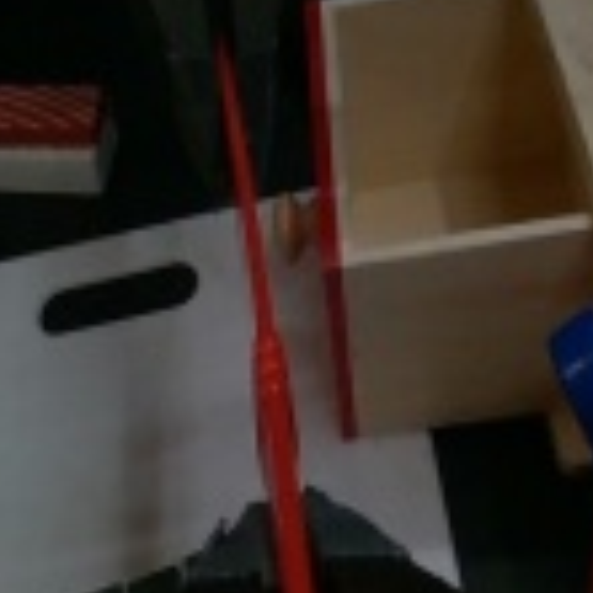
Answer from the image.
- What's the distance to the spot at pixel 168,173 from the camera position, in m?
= 0.457
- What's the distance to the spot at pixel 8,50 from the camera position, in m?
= 0.520
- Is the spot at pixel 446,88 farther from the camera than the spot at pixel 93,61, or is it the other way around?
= spot at pixel 93,61
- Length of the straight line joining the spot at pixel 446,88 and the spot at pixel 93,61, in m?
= 0.225
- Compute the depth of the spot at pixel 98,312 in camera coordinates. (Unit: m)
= 0.413
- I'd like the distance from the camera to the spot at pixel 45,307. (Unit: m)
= 0.417
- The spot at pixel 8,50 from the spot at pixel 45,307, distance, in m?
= 0.163
